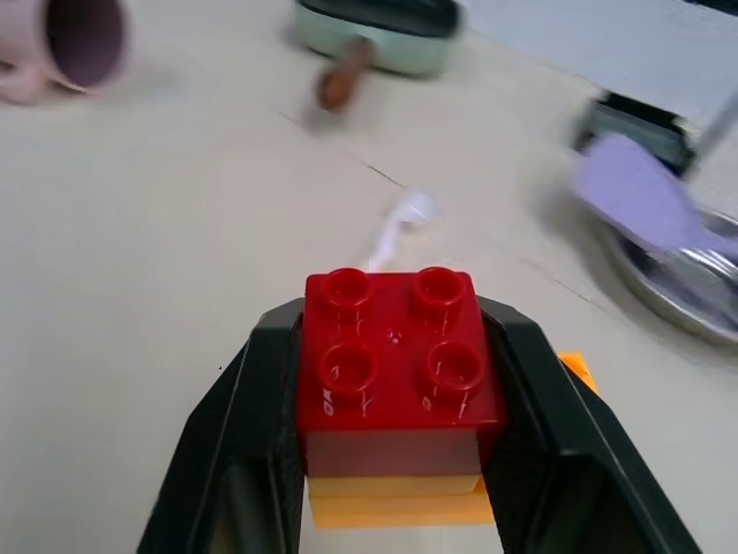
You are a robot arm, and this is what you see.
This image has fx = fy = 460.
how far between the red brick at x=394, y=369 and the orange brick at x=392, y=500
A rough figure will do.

3 cm

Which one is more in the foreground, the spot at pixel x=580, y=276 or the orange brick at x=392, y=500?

The orange brick at x=392, y=500 is nearer.

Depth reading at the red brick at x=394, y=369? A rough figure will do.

The red brick at x=394, y=369 sits about 7 cm away.

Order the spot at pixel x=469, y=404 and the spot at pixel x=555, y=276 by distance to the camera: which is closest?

The closer one is the spot at pixel x=469, y=404.

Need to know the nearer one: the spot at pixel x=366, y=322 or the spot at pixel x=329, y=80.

The spot at pixel x=366, y=322, it seems.

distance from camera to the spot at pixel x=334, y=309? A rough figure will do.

8 cm or so.

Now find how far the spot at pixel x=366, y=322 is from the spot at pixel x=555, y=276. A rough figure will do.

Close to 25 cm.

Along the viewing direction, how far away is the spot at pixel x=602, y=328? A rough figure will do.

27 cm.

